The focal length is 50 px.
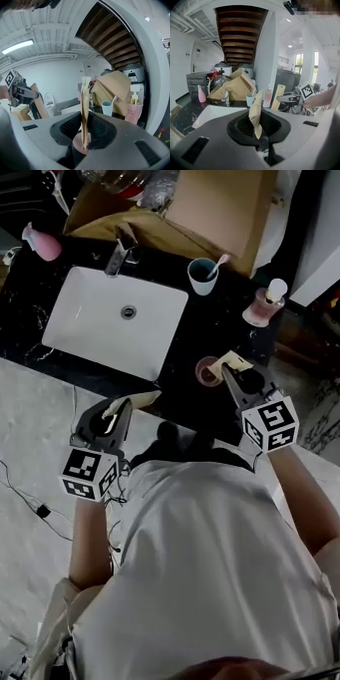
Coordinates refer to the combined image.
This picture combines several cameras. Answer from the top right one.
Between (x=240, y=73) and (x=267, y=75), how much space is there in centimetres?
52.2

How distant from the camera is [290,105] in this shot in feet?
0.840

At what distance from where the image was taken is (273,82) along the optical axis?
84.7 centimetres

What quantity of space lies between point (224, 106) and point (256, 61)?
216.5 centimetres

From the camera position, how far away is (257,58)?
6.132 ft

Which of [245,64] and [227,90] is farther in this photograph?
[245,64]

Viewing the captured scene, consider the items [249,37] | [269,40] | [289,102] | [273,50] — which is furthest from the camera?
[249,37]

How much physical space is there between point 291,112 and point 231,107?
1.083 meters

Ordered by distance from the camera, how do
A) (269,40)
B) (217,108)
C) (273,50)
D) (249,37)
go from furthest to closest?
(249,37) → (269,40) → (273,50) → (217,108)

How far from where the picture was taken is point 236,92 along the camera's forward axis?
1.817ft

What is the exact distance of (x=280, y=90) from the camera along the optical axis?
269 millimetres

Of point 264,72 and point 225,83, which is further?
point 264,72

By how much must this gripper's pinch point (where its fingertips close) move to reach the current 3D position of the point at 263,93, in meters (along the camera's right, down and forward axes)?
(0.186, 0.144, 1.009)

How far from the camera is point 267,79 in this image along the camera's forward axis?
0.953 meters

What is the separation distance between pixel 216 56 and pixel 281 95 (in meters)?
4.072

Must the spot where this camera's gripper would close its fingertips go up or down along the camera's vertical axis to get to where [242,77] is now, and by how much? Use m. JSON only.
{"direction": "up", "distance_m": 0.120}

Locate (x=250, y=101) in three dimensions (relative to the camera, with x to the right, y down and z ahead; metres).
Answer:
(-0.050, 0.167, 0.495)

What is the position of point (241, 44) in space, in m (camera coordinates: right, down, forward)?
(-0.526, -1.464, 1.475)

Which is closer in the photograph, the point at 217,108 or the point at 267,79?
the point at 217,108

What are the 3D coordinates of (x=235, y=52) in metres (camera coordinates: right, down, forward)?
(-0.795, -1.324, 1.730)

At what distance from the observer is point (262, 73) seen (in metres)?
1.231

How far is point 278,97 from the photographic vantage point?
0.259 meters

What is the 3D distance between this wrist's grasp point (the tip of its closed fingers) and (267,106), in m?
0.456

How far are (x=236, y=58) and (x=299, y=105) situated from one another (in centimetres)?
268.1

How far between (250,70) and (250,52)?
94.2 centimetres

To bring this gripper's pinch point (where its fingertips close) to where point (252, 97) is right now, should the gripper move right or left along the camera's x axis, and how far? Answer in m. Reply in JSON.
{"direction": "left", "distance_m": 0.035}

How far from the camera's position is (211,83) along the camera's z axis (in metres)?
0.652
